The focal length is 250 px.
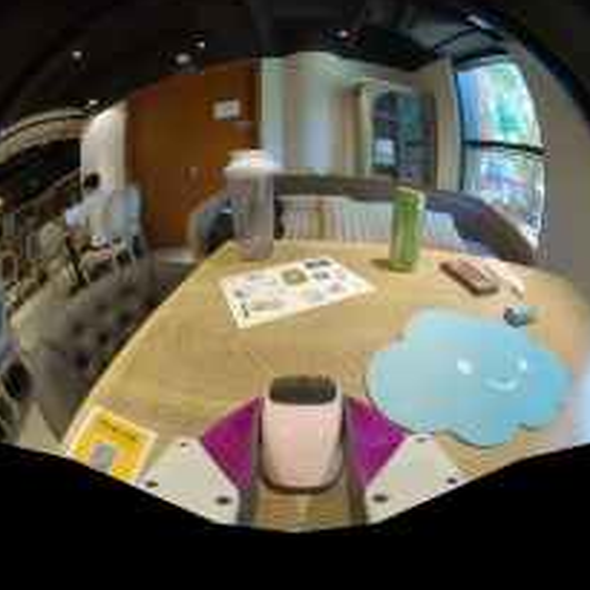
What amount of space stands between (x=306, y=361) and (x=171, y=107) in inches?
138.91

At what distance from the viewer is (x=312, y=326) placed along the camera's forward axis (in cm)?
30.6

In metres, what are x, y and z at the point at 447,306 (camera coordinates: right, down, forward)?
(0.232, 0.015, 0.333)

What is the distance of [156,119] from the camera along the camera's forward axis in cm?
224.6

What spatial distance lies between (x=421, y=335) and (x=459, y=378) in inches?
3.08

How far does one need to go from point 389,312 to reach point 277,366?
0.571ft

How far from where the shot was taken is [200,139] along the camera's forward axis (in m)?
2.463

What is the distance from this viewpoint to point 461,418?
0.553 ft

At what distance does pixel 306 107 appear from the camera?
2.179 meters

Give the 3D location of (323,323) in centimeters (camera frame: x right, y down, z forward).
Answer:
(3.6, 3.5, 30.9)

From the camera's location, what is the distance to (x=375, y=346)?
0.268 m

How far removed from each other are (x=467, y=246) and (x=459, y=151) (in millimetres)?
1349

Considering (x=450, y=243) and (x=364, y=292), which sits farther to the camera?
(x=450, y=243)

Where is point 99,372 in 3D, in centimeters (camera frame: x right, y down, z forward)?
(-50.2, 19.2, 47.0)

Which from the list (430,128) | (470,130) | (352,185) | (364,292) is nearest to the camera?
(364,292)

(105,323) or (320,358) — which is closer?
(320,358)

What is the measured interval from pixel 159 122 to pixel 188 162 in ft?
2.651

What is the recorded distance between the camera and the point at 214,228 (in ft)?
4.128

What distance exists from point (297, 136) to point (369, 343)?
9.036ft

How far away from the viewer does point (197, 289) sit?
40.5 centimetres

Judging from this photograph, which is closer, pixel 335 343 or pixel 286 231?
pixel 335 343

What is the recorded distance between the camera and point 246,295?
0.380 metres

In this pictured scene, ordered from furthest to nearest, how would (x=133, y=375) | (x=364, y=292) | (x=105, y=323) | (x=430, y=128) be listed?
(x=430, y=128)
(x=105, y=323)
(x=364, y=292)
(x=133, y=375)
